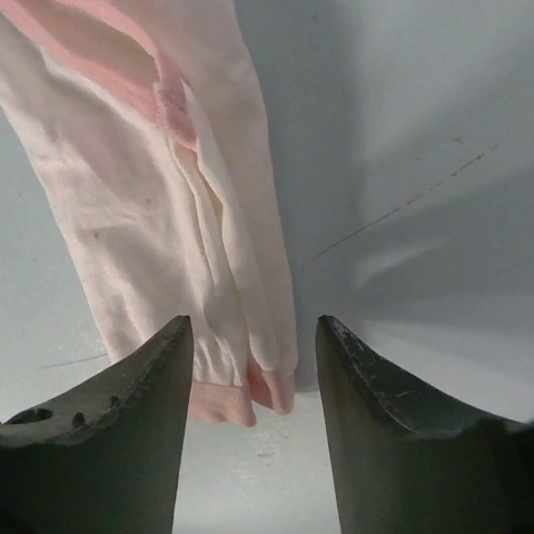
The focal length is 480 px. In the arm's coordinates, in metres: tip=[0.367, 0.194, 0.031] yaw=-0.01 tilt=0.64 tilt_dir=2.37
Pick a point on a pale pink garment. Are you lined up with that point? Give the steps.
Pale pink garment: pixel (122, 82)
Going straight down, the gripper lands at: (254, 324)
Error right in the image ≈ -0.037 m
Error up in the image ≈ 0.070 m
Image right, in the arm's axes = (cos(yaw), sin(yaw)) = (cos(-0.01), sin(-0.01)) = (1.000, -0.010)
Image up, in the arm's axes = (-sin(yaw), cos(yaw)) = (0.010, 1.000)
Move = error right * image right + error up * image up = -0.037 * (1.000, -0.010) + 0.070 * (0.010, 1.000) = (-0.036, 0.070) m
Target = tip + move = (0.367, 0.194) + (-0.036, 0.070) = (0.331, 0.264) m
Distance to move = sqrt((-0.036)^2 + 0.070^2) = 0.079 m
Lined up (within 0.02 m)? 0.079 >= 0.02, so no
